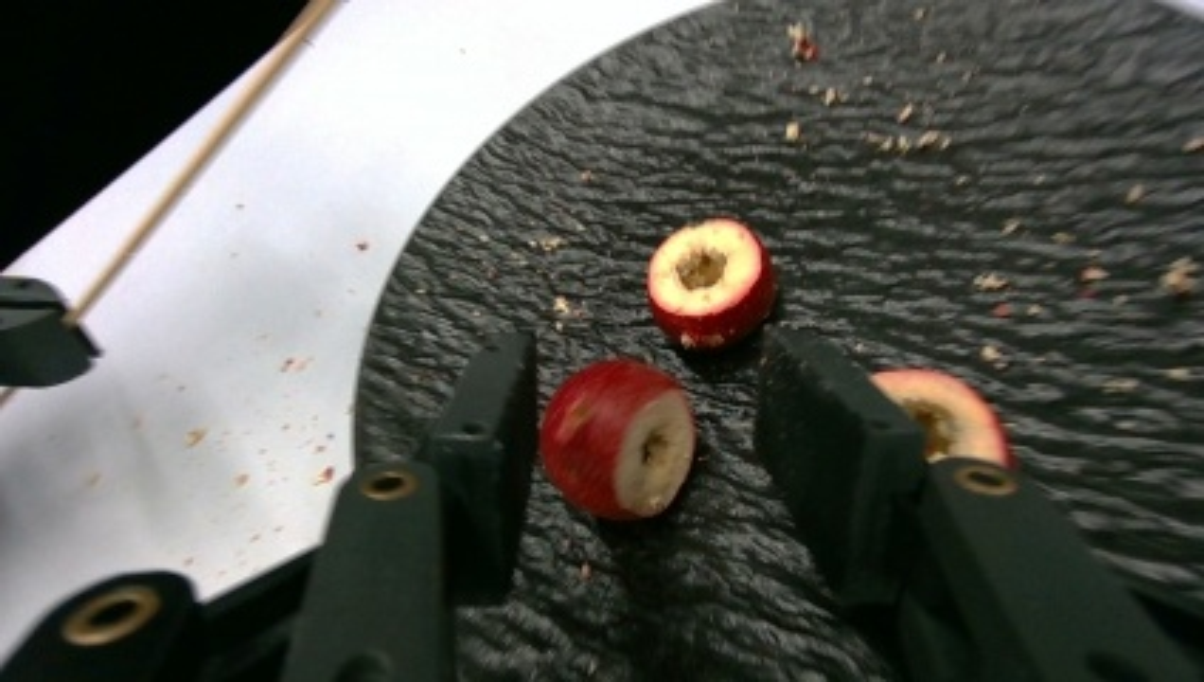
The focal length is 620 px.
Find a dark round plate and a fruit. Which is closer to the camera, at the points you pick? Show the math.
Dark round plate: pixel (975, 251), depth ~ 13.0 cm
Fruit: pixel (617, 433), depth ~ 11.0 cm
Comparison: 11.0 < 13.0
Closer to the camera: fruit
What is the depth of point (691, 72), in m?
0.19
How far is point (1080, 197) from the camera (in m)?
0.12
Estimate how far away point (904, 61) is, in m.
0.16
